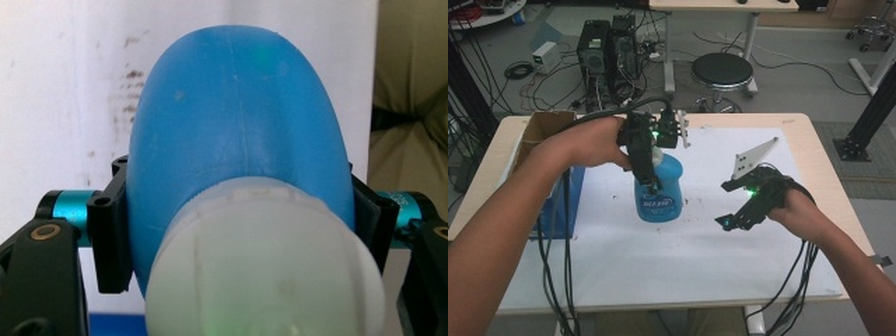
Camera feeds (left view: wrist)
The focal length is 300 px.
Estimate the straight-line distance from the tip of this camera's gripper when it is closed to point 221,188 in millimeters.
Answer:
47

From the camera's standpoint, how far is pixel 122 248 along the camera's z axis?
0.273 feet

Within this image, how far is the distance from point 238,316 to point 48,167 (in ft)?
1.077

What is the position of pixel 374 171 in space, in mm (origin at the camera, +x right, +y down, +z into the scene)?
(220, 5, 463)

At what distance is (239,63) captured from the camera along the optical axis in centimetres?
8.6

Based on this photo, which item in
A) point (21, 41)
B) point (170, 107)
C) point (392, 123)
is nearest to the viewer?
point (170, 107)

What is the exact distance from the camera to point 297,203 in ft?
0.204

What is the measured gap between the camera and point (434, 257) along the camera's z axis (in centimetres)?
6.8

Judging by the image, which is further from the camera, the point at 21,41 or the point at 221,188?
the point at 21,41

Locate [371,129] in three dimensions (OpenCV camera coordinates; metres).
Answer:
(0.251, -0.066, 0.537)

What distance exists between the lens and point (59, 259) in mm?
61

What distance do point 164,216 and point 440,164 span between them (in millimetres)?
479

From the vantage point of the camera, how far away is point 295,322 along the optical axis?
0.052m

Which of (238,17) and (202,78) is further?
(238,17)

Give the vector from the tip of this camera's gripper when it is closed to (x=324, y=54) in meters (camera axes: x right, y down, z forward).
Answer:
(0.097, -0.120, 0.194)

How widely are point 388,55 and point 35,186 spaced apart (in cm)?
48.0

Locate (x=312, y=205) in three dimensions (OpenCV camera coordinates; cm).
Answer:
(1.8, 0.8, 6.3)

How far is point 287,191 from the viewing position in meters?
0.065

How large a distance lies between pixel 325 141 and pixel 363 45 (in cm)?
27.2

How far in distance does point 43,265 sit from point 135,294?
311 mm

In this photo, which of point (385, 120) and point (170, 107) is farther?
point (385, 120)

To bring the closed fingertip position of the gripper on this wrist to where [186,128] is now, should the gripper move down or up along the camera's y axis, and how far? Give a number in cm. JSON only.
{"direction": "up", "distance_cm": 1.8}

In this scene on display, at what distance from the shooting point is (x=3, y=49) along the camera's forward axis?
0.299m

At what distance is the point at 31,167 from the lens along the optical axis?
0.316m

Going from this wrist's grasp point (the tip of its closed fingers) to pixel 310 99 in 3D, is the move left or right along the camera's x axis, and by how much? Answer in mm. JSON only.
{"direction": "right", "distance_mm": 23}

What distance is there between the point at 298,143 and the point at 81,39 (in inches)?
11.87

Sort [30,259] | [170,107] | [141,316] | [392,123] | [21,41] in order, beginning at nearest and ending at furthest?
[30,259] < [170,107] < [21,41] < [141,316] < [392,123]
